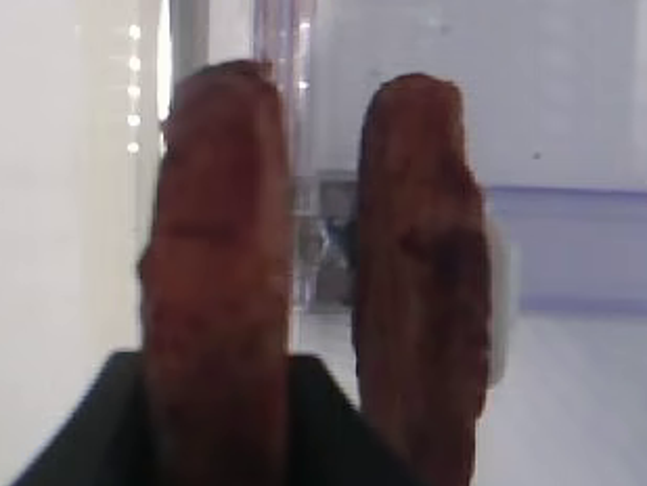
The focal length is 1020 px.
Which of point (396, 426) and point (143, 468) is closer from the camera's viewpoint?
point (143, 468)

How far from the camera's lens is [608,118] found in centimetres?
26.9

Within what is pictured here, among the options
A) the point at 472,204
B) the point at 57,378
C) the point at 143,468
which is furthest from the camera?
the point at 57,378

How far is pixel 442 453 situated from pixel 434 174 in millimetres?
50

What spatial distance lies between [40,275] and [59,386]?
0.103 ft

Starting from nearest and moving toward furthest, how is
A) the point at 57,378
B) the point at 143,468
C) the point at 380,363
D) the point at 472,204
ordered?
the point at 143,468 → the point at 472,204 → the point at 380,363 → the point at 57,378

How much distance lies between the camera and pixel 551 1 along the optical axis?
26.2 centimetres

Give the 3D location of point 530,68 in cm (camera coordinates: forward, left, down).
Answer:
(26.5, -5.2, -4.4)

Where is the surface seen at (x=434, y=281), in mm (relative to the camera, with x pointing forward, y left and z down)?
(177, -19, 7)

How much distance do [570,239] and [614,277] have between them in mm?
16

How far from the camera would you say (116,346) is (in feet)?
0.892

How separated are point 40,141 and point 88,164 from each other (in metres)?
0.014

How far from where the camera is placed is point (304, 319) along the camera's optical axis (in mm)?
277

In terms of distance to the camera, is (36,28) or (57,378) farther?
(57,378)

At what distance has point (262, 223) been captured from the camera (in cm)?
9.5

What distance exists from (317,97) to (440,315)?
4.00 inches

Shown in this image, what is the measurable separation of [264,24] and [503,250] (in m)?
0.085

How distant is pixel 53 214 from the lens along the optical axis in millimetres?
263

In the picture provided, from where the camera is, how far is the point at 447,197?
181mm

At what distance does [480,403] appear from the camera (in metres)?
0.183

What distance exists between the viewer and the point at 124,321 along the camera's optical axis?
271mm

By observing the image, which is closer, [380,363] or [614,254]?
[380,363]

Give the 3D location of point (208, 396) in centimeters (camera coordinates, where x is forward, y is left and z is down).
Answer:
(9.4, 1.1, 1.4)
